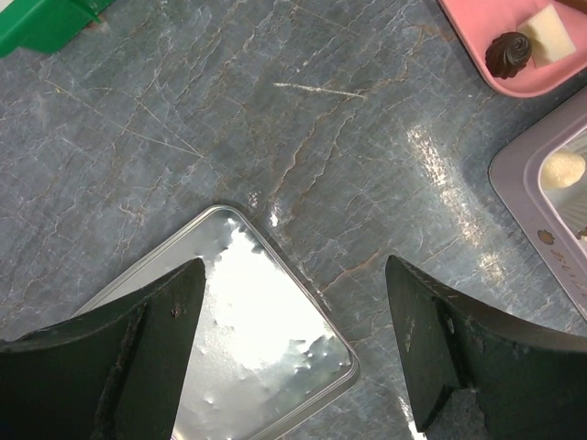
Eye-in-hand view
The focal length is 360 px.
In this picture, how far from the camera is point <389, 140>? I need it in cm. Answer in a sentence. Along the camera's viewing axis, point <389, 140> is 26.7 cm out.
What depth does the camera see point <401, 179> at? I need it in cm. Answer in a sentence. Relative to the camera, point <401, 179> sits at a depth of 27.1 cm.
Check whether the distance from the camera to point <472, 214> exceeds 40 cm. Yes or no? No
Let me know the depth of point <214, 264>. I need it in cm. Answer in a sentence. Looking through the camera, point <214, 264> is about 28.4 cm away.
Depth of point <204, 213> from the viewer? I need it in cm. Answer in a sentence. Along the camera's viewing axis, point <204, 213> is 27.7 cm out.
